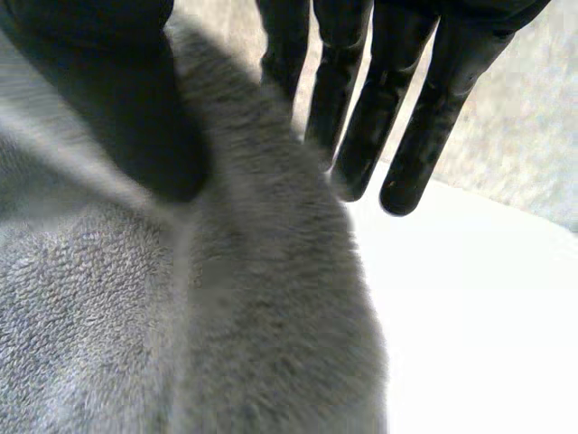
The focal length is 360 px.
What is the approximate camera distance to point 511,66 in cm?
50.4

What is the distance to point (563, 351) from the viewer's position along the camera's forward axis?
0.913 ft

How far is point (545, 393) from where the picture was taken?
235 millimetres

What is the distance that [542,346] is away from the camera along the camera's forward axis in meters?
0.277

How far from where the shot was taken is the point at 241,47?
2.045 feet

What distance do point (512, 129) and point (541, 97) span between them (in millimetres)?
55

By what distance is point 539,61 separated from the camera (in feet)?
1.612

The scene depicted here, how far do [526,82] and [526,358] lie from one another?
0.419 meters

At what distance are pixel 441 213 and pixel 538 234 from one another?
15.5 cm

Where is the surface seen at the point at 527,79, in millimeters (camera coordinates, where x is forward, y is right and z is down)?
(503, 346, -193)

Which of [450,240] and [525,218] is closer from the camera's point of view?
[450,240]

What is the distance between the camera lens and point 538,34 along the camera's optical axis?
0.480 metres

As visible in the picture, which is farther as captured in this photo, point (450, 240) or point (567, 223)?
point (567, 223)

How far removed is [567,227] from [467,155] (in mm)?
194

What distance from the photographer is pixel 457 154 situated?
0.574m

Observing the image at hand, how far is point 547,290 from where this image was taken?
0.360 m

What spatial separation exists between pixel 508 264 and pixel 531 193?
241 mm

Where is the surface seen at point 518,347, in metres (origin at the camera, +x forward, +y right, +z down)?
(0.269, 0.178, 0.102)

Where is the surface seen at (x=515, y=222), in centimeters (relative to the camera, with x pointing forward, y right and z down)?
(51.7, 33.6, 1.3)

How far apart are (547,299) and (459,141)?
299mm
